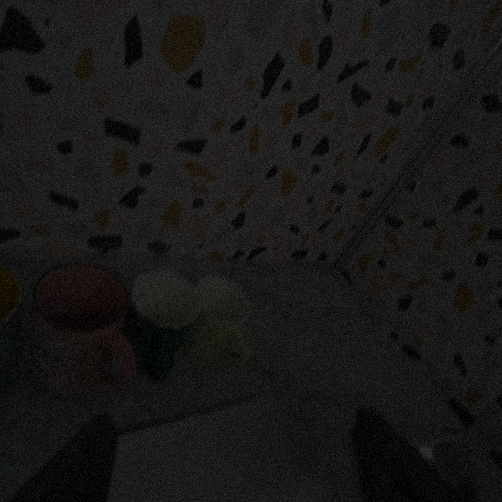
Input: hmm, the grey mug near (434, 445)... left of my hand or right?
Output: right
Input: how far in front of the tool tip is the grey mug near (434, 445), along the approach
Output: approx. 5.5 cm
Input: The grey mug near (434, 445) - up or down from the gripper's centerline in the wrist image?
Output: down
